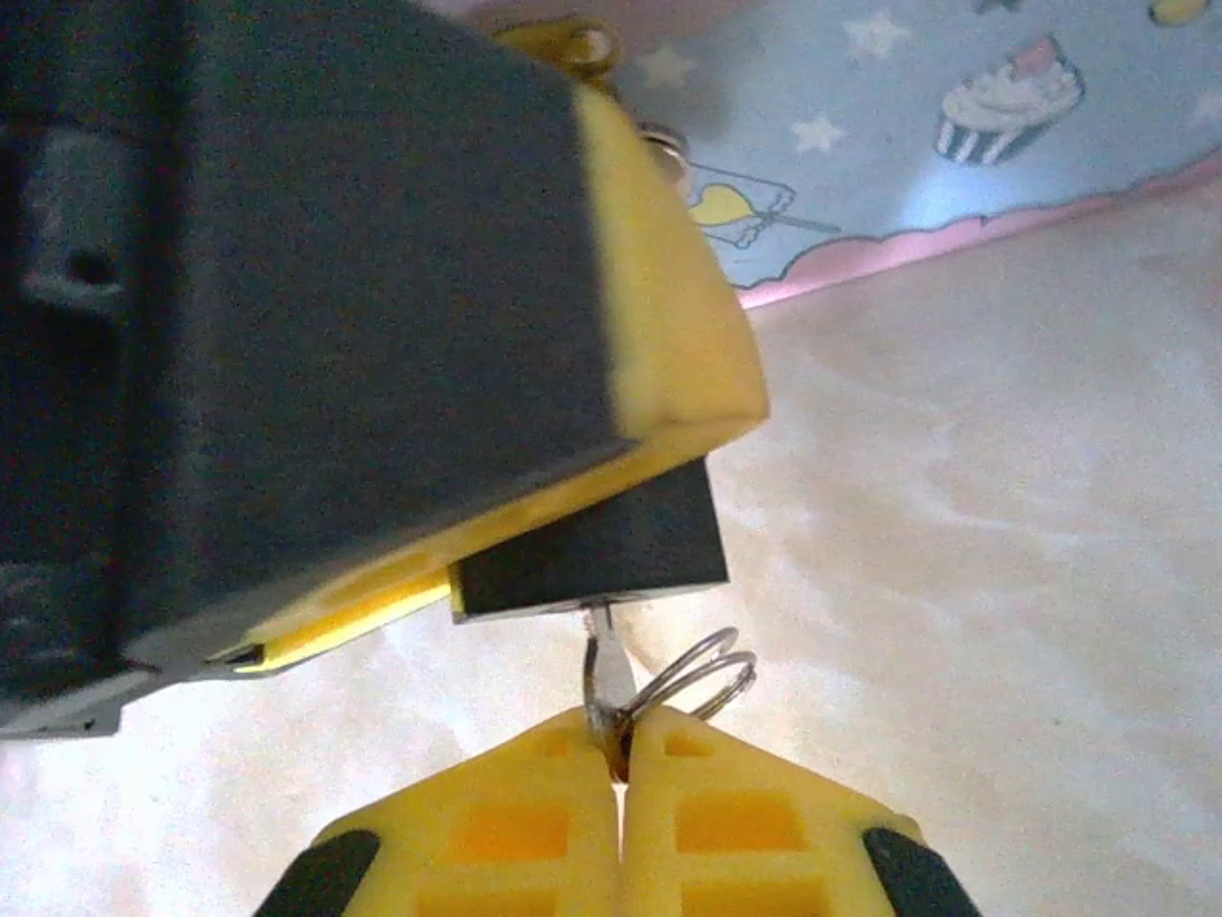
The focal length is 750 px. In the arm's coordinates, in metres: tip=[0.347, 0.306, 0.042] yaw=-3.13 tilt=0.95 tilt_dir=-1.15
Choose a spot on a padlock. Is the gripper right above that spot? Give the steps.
Padlock: at (592, 551)
Spot straight below the gripper: (616, 750)
Gap right in the picture ≈ 0.008 m, after correcting for the viewing angle (in raw pixels, the point is left of the landing spot)
Gap up in the picture ≈ 0.020 m
Picture right, in the arm's axes = (cos(yaw), sin(yaw)) = (cos(-3.13), sin(-3.13)) = (-1.000, -0.012)
Picture up, in the arm's axes = (-sin(yaw), cos(yaw)) = (0.012, -1.000)
Move = gap right * picture right + gap up * picture up = 0.008 * (-1.000, -0.012) + 0.020 * (0.012, -1.000) = (-0.008, -0.020) m
Goal = tip + move = (0.347, 0.306) + (-0.008, -0.020) = (0.339, 0.286) m
Length of the move = sqrt((-0.008)^2 + (-0.020)^2) = 0.022 m
Lined up (within 0.02 m)? 0.022 >= 0.02, so no
